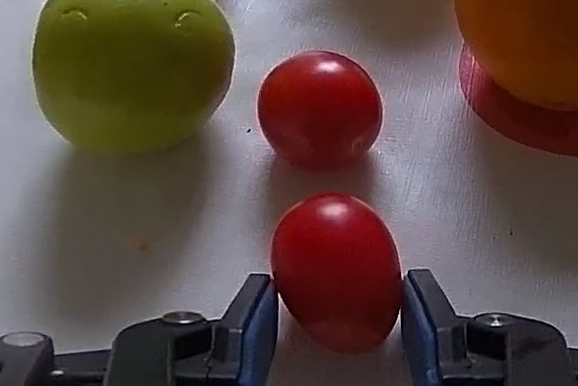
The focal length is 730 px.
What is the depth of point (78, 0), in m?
0.182
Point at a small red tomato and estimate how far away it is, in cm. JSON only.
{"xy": [333, 250], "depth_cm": 15.0}
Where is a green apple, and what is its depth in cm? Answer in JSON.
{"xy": [133, 46], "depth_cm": 18.0}
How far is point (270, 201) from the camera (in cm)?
19.6
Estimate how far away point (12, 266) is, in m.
0.188
